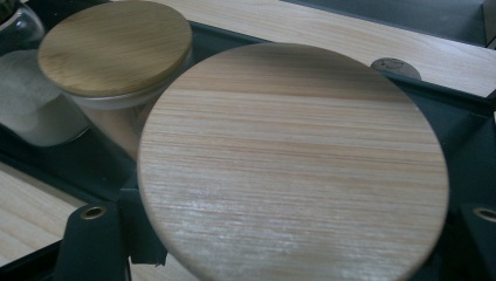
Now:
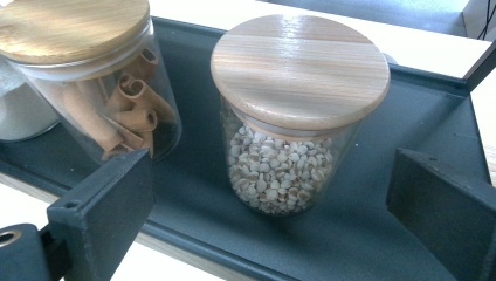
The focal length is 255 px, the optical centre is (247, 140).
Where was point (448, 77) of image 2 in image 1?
[472, 96]
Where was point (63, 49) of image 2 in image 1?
[116, 84]
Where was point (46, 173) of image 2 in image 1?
[80, 182]
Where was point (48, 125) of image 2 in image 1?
[78, 133]
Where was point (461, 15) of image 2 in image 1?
[481, 8]
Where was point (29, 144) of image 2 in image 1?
[62, 151]
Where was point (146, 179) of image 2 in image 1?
hidden
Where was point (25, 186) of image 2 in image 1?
[58, 191]
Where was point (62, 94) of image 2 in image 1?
[107, 119]
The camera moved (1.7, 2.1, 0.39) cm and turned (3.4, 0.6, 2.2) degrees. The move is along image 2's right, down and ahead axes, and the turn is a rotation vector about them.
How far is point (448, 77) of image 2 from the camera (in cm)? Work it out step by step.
In image 1: (472, 96)
Lens distortion: small
Corrected for the turn = (472, 96) rotated by (-3.4, -0.6, -2.2) degrees = (464, 103)
Disparity in y = 103 - 77 = 26 px
Pixels from centre = 103 - 140 = -37 px
Depth = (focal length * move down - pixels from centre * move ahead) / disparity = (255 * 2.1 - (-37) * 0.39) / 26 = (535.5 - (-14.43)) / 26 = 549.93 / 26 = 21.2 cm
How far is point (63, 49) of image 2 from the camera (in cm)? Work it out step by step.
In image 1: (116, 84)
Lens distortion: small
Corrected for the turn = (116, 84) rotated by (-3.4, -0.6, -2.2) degrees = (112, 104)
Disparity in y = 104 - 49 = 55 px
Pixels from centre = 104 - 140 = -36 px
Depth = (focal length * move down - pixels from centre * move ahead) / disparity = (255 * 2.1 - (-36) * 0.39) / 55 = (535.5 - (-14.04)) / 55 = 549.54 / 55 = 10.0 cm
